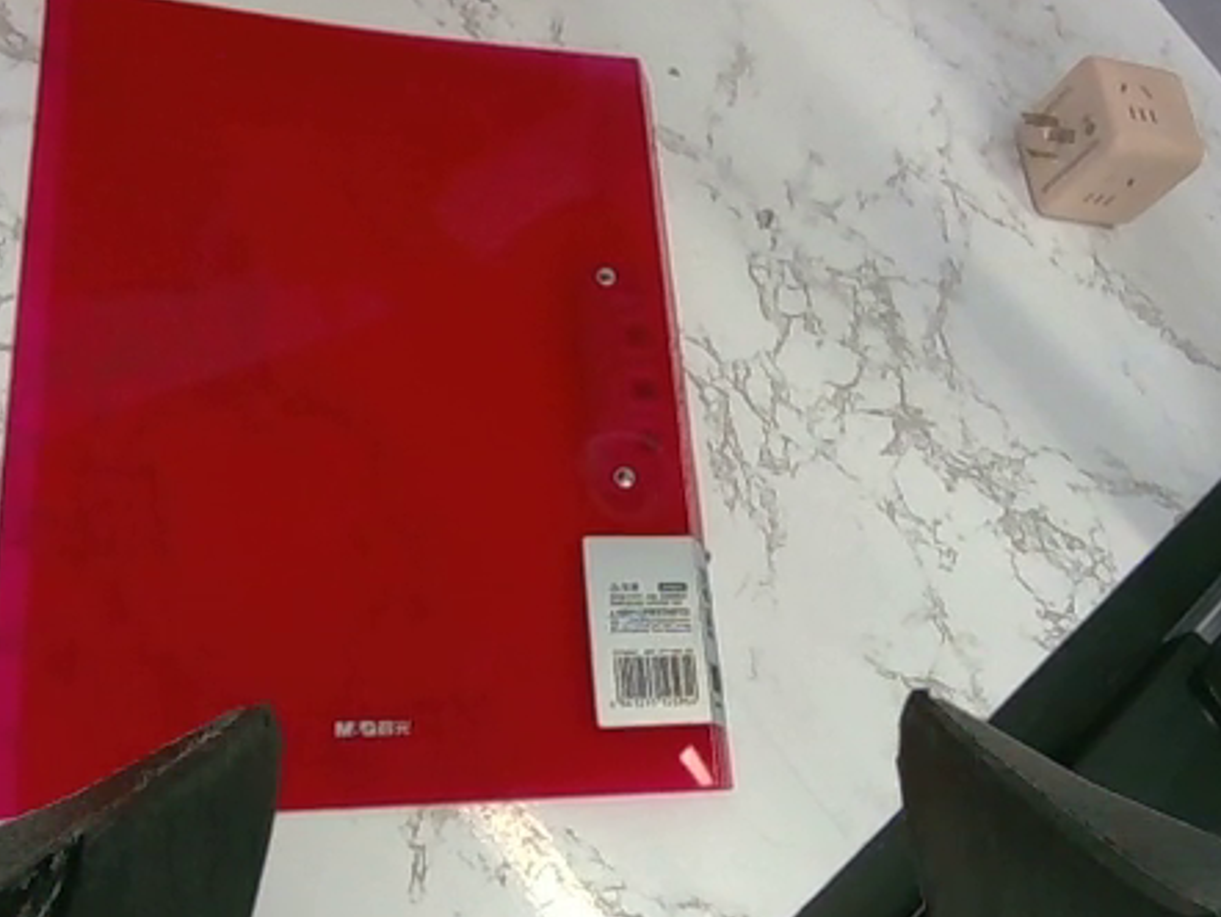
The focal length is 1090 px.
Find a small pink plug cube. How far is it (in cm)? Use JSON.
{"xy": [1111, 136], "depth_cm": 49.7}
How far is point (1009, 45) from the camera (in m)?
0.579
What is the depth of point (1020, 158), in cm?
55.0
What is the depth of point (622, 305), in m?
0.436
